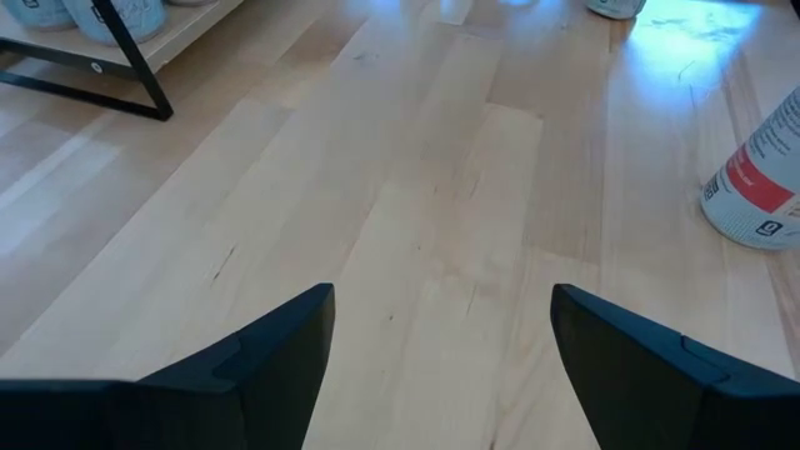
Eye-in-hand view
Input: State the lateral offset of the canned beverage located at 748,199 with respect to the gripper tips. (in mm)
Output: 182 millimetres right
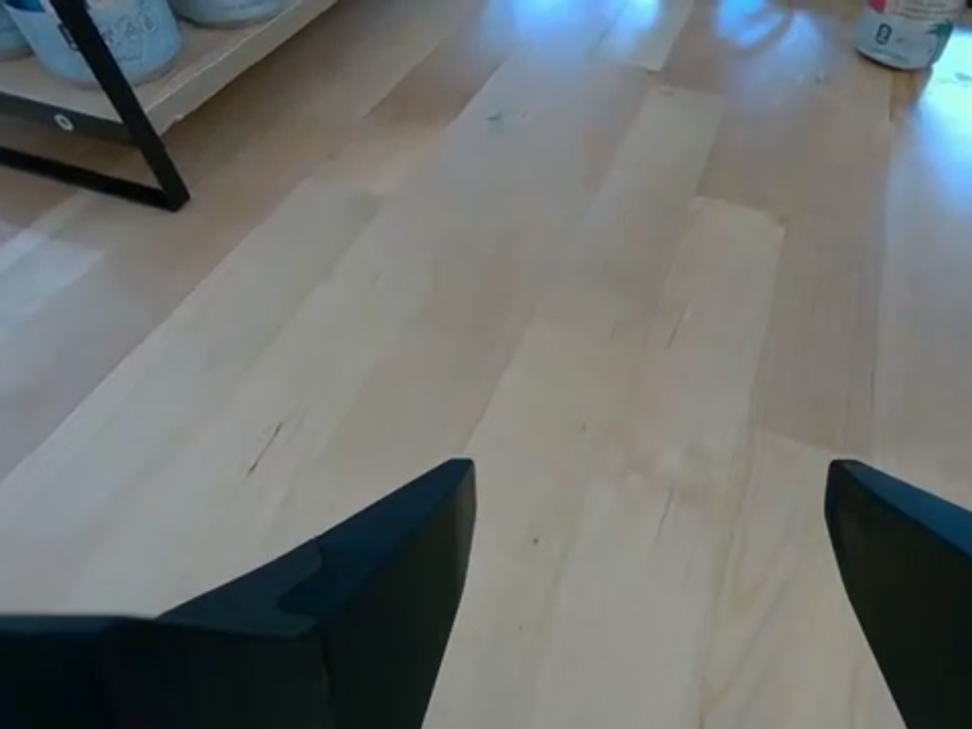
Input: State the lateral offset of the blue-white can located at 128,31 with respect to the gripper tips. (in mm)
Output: 200 millimetres left
